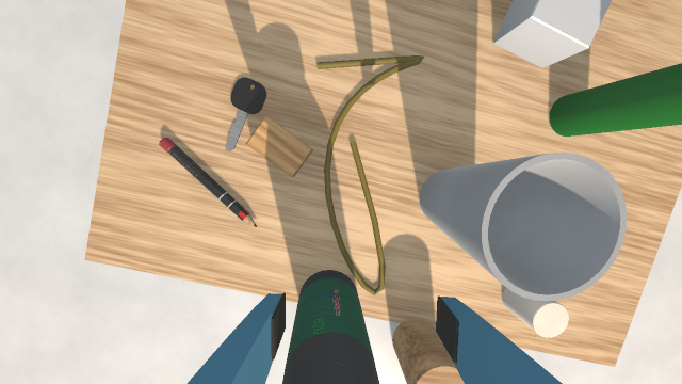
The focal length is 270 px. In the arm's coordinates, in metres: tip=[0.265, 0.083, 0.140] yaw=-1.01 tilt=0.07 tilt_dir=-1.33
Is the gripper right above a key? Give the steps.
Key: at (245, 106)
Going straight down, the gripper lands at: (345, 246)
Gap right in the image ≈ -0.079 m
Gap up in the image ≈ 0.112 m
Image right, in the arm's axes = (cos(yaw), sin(yaw)) = (cos(-1.01), sin(-1.01)) = (0.532, -0.847)
Image up, in the arm's axes = (-sin(yaw), cos(yaw)) = (0.847, 0.532)
Move = gap right × image right + gap up × image up = -0.079 × (0.532, -0.847) + 0.112 × (0.847, 0.532) = (0.053, 0.126) m
Target = tip + move = (0.265, 0.083) + (0.053, 0.126) = (0.318, 0.209) m
Length of the move = √(0.053² + 0.126²) = 0.137 m
Lined up (within 0.02 m)? 0.137 ≥ 0.02, so no
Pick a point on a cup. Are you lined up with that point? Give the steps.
Cup: at (532, 220)
Going straight down, the gripper lands at: (345, 246)
Gap right in the image ≈ 0.111 m
Gap up in the image ≈ 0.037 m
Image right, in the arm's axes = (cos(yaw), sin(yaw)) = (cos(-1.01), sin(-1.01)) = (0.532, -0.847)
Image up, in the arm's axes = (-sin(yaw), cos(yaw)) = (0.847, 0.532)
Move = gap right × image right + gap up × image up = 0.111 × (0.532, -0.847) + 0.037 × (0.847, 0.532) = (0.090, -0.074) m
Target = tip + move = (0.265, 0.083) + (0.090, -0.074) = (0.355, 0.009) m
Length of the move = √(0.090² + (-0.074)²) = 0.117 m
Lined up (within 0.02 m)? 0.117 ≥ 0.02, so no
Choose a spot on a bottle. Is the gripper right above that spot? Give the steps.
Bottle: at (329, 335)
Going straight down, the gripper lands at: (345, 246)
Gap right in the image ≈ -0.014 m
Gap up in the image ≈ -0.020 m
Image right, in the arm's axes = (cos(yaw), sin(yaw)) = (cos(-1.01), sin(-1.01)) = (0.532, -0.847)
Image up, in the arm's axes = (-sin(yaw), cos(yaw)) = (0.847, 0.532)
Move = gap right × image right + gap up × image up = -0.014 × (0.532, -0.847) + (-0.020) × (0.847, 0.532) = (-0.024, 0.001) m
Target = tip + move = (0.265, 0.083) + (-0.024, 0.001) = (0.241, 0.084) m
Length of the move = √((-0.024)² + 0.001²) = 0.024 m
Lined up (within 0.02 m)? 0.024 ≥ 0.02, so no
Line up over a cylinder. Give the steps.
Cylinder: at (423, 354)
Going straight down, the gripper lands at: (345, 246)
Gap right in the image ≈ 0.054 m
Gap up in the image ≈ -0.066 m
Image right, in the arm's axes = (cos(yaw), sin(yaw)) = (cos(-1.01), sin(-1.01)) = (0.532, -0.847)
Image up, in the arm's axes = (-sin(yaw), cos(yaw)) = (0.847, 0.532)
Move = gap right × image right + gap up × image up = 0.054 × (0.532, -0.847) + (-0.066) × (0.847, 0.532) = (-0.027, -0.081) m
Target = tip + move = (0.265, 0.083) + (-0.027, -0.081) = (0.238, 0.002) m
Length of the move = √((-0.027)² + (-0.081)²) = 0.085 m
Lined up to begin with (within 0.02 m)? 0.085 ≥ 0.02, so no
